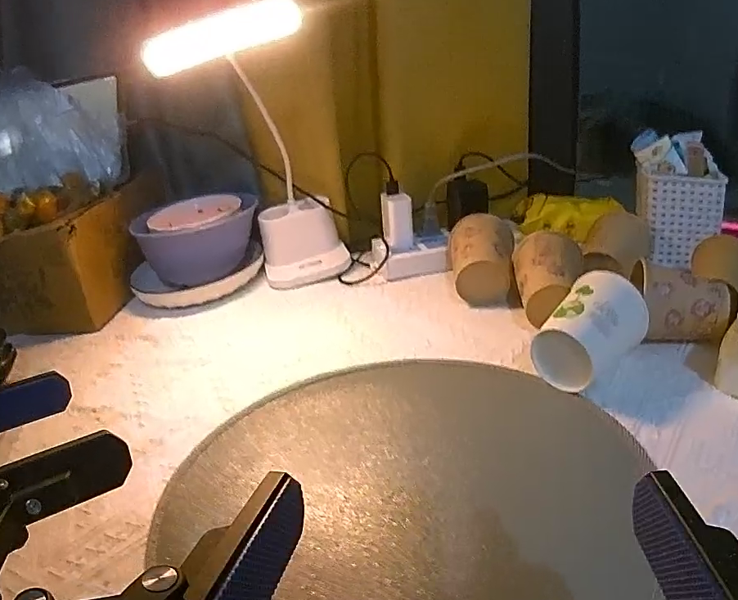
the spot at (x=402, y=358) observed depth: 424 millimeters
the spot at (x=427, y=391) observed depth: 371 millimeters
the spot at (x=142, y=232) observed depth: 554 millimeters
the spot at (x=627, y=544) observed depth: 216 millimeters
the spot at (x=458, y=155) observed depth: 587 millimeters
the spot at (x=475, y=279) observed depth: 474 millimeters
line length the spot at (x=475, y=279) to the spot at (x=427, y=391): 148 millimeters
